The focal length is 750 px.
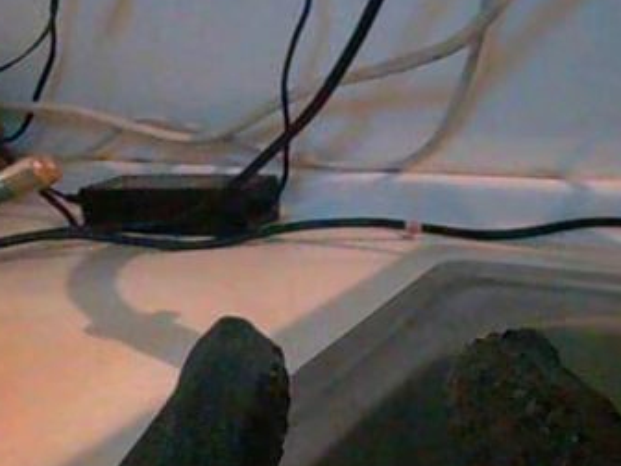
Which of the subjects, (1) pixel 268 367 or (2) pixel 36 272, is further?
(2) pixel 36 272

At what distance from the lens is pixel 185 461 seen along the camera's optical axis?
69mm

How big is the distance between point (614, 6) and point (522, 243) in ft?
0.43

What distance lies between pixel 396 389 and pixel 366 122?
228 mm

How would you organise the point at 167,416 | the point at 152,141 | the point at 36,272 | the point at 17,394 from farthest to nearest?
the point at 152,141, the point at 36,272, the point at 17,394, the point at 167,416

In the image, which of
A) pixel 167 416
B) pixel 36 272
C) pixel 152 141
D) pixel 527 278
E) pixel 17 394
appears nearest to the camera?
pixel 167 416

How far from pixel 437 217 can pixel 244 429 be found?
1.262 ft

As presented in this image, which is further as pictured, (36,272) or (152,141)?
(152,141)

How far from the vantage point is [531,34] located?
399 millimetres

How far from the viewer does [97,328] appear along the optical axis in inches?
13.74

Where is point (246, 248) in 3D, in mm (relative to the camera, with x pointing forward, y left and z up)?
(459, 40, -10)

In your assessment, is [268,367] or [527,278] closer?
[268,367]

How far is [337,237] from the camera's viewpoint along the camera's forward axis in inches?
18.22

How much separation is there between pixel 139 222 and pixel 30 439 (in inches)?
10.33

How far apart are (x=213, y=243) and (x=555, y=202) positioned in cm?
20.5

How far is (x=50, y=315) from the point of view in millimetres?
369

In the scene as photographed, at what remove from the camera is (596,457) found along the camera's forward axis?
0.226ft

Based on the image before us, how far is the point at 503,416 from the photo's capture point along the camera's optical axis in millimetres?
84

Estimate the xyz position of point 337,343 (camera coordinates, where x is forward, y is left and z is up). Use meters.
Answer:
(0.313, -0.011, -0.047)

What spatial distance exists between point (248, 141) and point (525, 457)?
1.456 ft

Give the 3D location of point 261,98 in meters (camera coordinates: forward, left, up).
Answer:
(0.493, 0.032, 0.087)

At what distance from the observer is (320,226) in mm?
470

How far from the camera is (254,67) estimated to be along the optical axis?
0.49m
